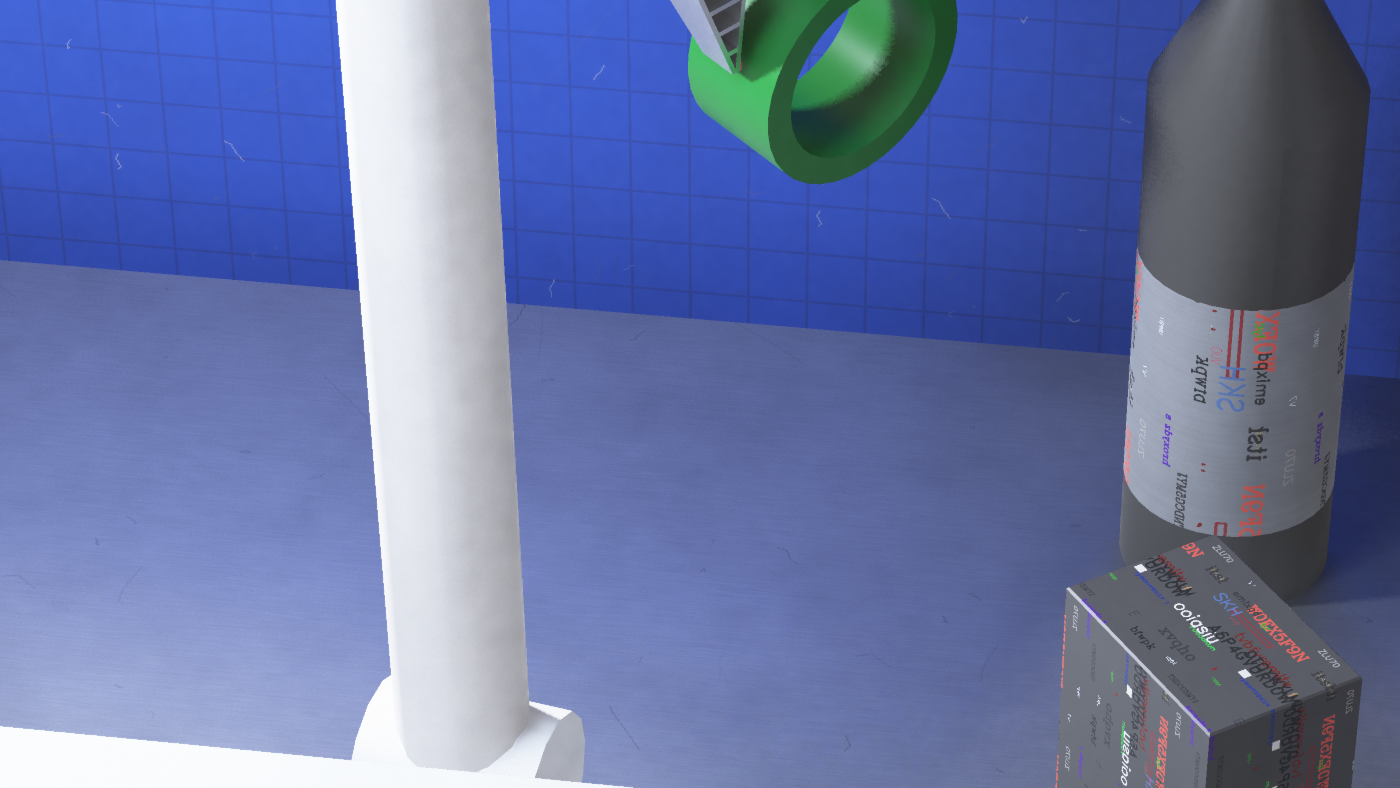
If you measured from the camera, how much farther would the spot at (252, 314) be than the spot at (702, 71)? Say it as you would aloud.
one foot
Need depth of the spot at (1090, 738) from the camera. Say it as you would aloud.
six feet
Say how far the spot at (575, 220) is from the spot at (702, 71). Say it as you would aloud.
one foot
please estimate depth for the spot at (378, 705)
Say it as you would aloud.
five feet
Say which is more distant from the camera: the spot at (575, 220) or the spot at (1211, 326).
the spot at (575, 220)
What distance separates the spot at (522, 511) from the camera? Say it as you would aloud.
seven feet
